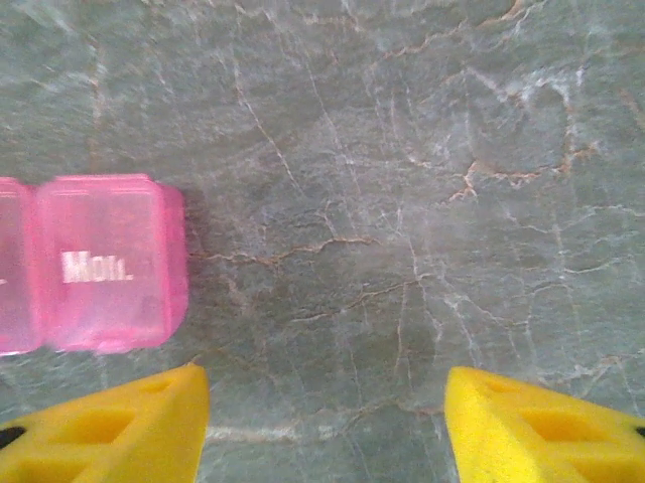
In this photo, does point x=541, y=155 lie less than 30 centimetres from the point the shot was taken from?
yes

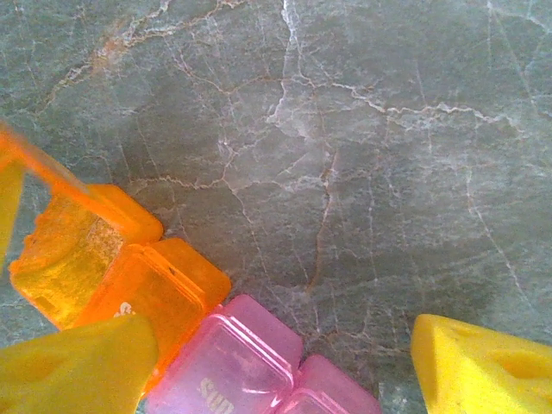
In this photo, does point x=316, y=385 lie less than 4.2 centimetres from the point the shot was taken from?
no

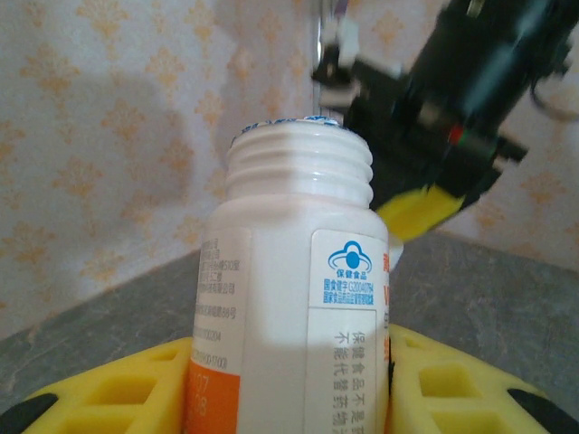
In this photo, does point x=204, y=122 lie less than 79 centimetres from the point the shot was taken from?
yes

